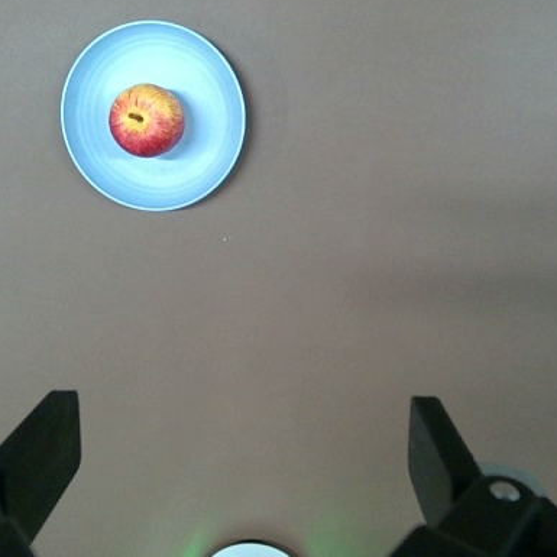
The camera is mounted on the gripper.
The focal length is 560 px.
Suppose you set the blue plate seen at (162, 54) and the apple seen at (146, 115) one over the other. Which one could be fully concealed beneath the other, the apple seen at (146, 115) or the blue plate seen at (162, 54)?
The apple
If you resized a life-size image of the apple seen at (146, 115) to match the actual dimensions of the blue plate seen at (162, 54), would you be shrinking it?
No
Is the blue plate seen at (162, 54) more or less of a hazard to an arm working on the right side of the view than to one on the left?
Less
